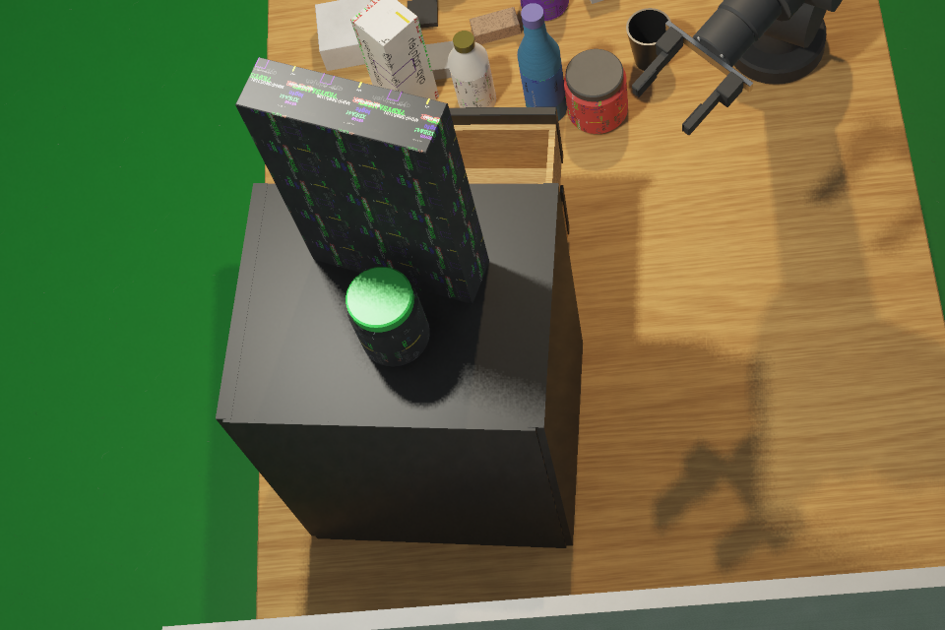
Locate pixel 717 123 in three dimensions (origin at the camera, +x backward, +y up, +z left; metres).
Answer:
(-2.072, 0.276, -0.352)

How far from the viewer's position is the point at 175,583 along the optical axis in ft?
8.33

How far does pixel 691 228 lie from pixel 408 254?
0.66 m

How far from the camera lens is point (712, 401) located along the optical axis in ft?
6.22

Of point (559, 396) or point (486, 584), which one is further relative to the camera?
point (486, 584)

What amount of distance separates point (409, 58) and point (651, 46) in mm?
346

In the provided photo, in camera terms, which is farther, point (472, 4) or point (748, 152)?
point (472, 4)

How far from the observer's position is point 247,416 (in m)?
1.50

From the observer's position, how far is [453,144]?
1308mm

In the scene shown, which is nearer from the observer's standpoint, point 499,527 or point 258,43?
point 499,527

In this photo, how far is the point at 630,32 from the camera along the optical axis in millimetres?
2083

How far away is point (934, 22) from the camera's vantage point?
9.255 feet

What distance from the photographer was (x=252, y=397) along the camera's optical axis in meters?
1.51

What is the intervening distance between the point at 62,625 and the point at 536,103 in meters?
1.27

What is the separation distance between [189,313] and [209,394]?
0.583ft

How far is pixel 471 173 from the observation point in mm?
1906

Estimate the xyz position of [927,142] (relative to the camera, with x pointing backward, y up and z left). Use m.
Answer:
(-2.711, 0.326, -0.858)
